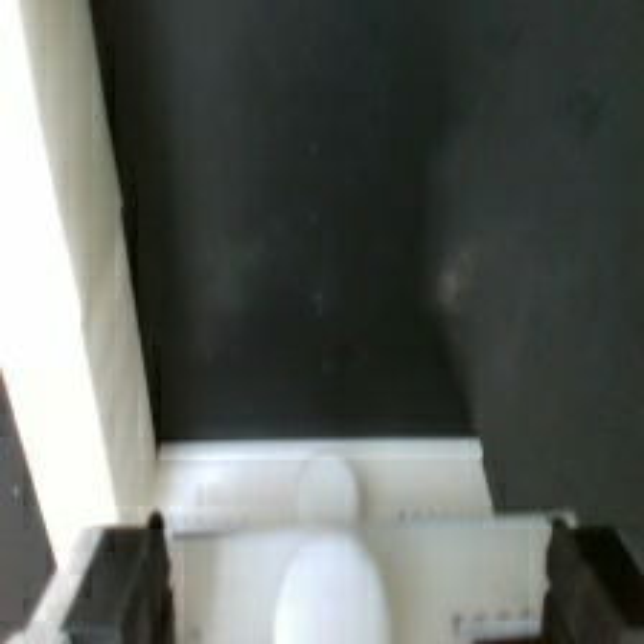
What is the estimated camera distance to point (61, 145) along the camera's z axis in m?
0.098

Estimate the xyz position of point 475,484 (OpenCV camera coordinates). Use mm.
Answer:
(52, 33, 158)

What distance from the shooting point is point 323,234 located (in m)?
0.134

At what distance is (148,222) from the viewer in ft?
0.428

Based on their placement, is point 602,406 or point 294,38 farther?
point 602,406

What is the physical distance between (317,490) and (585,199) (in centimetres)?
9.2

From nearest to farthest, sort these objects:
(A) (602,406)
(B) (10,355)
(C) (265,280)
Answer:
(B) (10,355)
(C) (265,280)
(A) (602,406)

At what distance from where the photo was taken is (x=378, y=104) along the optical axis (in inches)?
4.81

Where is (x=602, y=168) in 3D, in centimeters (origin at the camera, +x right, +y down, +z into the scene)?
(7.9, -2.4, 13.1)

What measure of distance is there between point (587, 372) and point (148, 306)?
14.6cm

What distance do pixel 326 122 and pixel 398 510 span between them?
0.250 feet

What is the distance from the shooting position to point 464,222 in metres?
0.135

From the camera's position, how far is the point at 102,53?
0.374ft

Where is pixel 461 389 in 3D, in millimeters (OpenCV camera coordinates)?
(47, 14, 157)

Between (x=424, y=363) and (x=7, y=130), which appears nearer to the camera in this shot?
(x=7, y=130)

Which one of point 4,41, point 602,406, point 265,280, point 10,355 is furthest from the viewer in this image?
point 602,406

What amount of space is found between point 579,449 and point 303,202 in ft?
0.386

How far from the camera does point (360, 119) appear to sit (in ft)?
0.404

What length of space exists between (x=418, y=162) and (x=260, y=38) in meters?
0.047

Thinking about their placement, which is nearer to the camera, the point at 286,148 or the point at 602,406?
the point at 286,148

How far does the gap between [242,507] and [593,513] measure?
0.453ft

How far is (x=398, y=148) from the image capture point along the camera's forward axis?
12.6 centimetres

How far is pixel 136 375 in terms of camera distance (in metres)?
0.139
